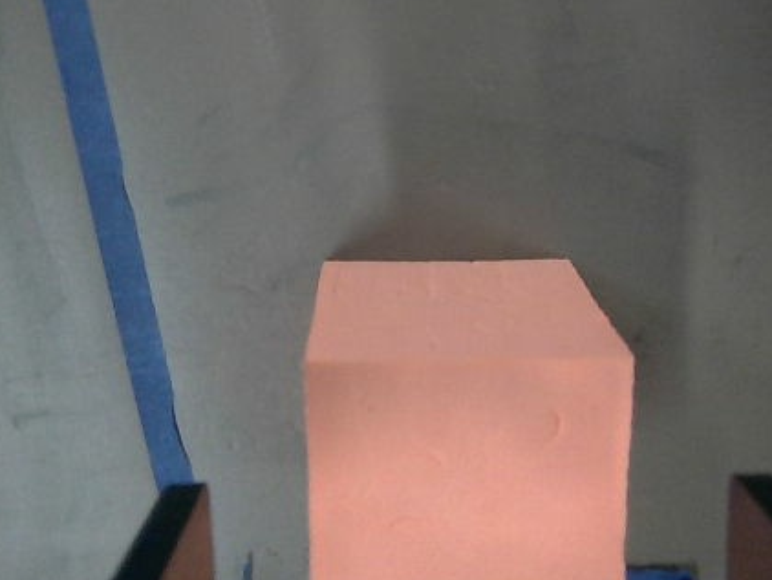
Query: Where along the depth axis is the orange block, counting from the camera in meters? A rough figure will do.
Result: 0.16
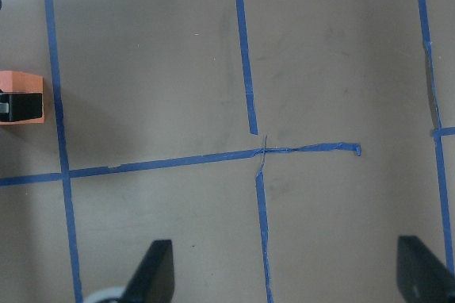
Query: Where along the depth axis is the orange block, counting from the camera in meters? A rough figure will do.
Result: 0.40
